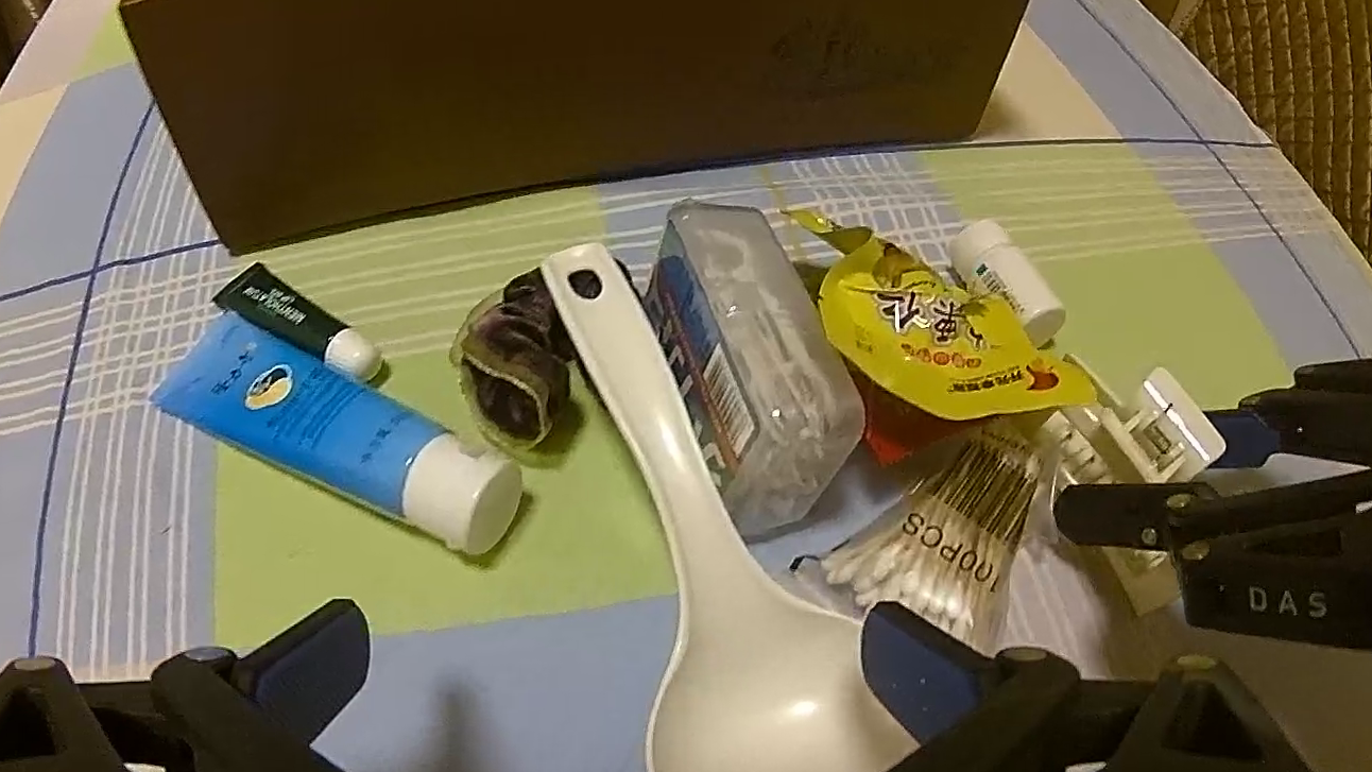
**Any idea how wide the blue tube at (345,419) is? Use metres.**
0.034 m

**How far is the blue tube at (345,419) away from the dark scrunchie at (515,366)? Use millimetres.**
52 mm

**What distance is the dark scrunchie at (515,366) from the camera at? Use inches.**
8.5 in

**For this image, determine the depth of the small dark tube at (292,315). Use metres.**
0.254 m

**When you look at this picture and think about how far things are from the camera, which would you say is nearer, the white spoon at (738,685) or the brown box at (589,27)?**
the white spoon

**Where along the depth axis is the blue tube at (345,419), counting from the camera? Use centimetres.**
21.9 cm

